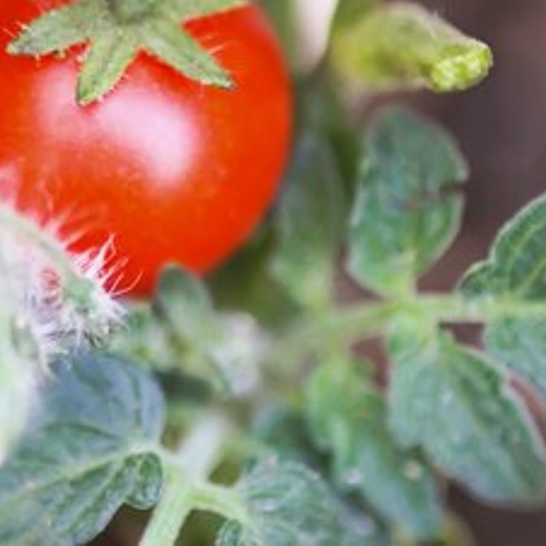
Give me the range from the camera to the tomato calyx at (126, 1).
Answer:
Approximately 245 millimeters.
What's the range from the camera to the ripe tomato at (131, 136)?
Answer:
Approximately 246 millimeters.
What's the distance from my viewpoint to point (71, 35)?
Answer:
Approximately 243 millimeters.
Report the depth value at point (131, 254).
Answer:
Approximately 251 millimeters.
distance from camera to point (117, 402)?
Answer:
Approximately 244 millimeters.
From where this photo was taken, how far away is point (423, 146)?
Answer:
Approximately 260 millimeters.
